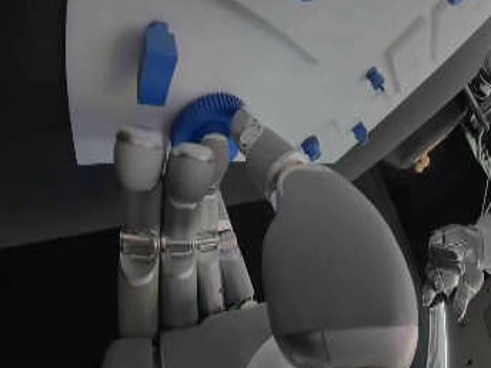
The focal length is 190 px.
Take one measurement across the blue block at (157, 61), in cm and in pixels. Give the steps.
Real size ≈ 3.2 cm
Edge pixels: (152, 106), (163, 21)
Size in pixels = √((163 − 152)² + (106 − 21)²) = 86 px
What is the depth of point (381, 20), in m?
0.105
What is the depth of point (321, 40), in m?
0.099
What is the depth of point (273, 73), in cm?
12.3
